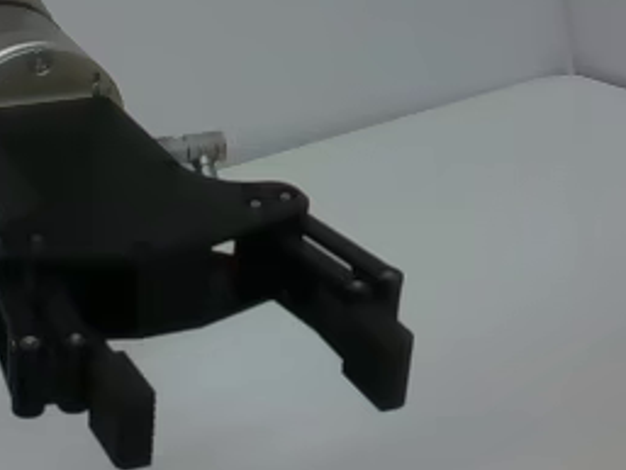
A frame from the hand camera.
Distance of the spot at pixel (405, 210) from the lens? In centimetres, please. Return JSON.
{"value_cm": 84.4}
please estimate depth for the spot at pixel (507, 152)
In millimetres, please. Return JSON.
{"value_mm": 906}
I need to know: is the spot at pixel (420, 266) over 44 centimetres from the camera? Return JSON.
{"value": true}
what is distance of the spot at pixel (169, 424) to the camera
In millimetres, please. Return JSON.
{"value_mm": 638}
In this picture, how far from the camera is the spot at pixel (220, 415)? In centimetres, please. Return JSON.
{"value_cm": 64.0}
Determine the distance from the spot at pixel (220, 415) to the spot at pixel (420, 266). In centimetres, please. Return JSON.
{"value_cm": 16.6}
